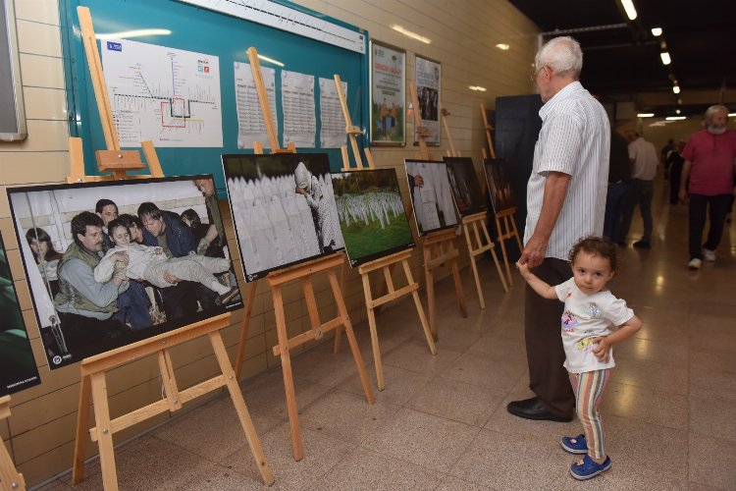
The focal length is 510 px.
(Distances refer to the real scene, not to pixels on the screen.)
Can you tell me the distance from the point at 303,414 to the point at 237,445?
0.37 meters

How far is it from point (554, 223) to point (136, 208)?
1647 millimetres

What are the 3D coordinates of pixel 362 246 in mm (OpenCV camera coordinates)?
(-29, 8, 2762)

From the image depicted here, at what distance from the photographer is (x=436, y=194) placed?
3607mm

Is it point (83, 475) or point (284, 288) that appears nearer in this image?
point (83, 475)

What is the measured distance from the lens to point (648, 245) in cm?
668

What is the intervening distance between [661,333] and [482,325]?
4.03ft

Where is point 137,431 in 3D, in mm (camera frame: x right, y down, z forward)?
(-1044, 843, 2320)

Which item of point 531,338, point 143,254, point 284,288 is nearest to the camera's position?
point 143,254

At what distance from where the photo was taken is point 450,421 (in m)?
2.42

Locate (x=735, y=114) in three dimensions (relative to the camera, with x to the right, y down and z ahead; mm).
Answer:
(10095, -3599, 14055)

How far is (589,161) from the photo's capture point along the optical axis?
86.4 inches

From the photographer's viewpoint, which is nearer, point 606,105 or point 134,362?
point 134,362

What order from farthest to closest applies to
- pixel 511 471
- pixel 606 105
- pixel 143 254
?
1. pixel 606 105
2. pixel 511 471
3. pixel 143 254

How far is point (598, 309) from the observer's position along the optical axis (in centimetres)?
190

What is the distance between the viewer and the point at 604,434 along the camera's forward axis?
6.89 ft

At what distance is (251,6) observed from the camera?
266 cm

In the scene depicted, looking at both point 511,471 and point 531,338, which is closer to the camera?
point 511,471

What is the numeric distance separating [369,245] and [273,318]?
2.46 feet

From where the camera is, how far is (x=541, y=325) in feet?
7.79

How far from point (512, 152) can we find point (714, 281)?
237 cm

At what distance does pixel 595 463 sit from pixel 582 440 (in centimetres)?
18

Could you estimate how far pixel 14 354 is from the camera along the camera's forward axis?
4.48ft
